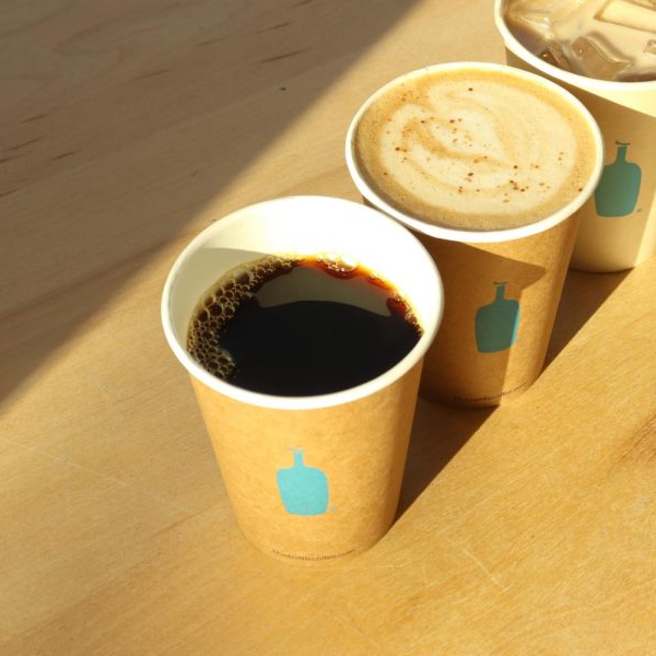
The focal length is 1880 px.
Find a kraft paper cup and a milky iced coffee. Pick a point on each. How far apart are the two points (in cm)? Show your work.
Kraft paper cup: at (319, 436), depth ≈ 59.1 cm
Milky iced coffee: at (624, 72), depth ≈ 69.3 cm
Difference across the image ≈ 16.2 cm
Depth difference = 69.3 - 59.1 = 10.2 cm
Straight-line distance = √(difference across the image² + depth difference²) = √(16.2² + 10.2²) = 19.1 cm
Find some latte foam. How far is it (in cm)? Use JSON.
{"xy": [473, 150], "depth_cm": 65.2}
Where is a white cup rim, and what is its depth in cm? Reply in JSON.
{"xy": [303, 399], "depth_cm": 57.6}
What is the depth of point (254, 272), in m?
0.640
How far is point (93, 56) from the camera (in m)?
0.822
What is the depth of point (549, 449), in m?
0.681
